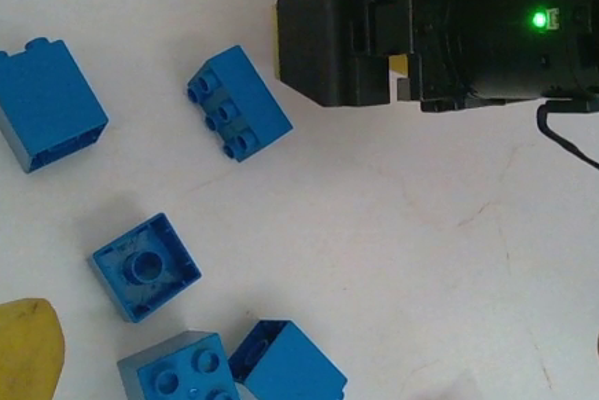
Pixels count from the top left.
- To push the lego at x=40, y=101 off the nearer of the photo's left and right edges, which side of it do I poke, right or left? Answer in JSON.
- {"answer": "right"}
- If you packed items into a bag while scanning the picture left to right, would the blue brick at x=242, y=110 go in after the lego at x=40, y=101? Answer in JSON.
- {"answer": "yes"}
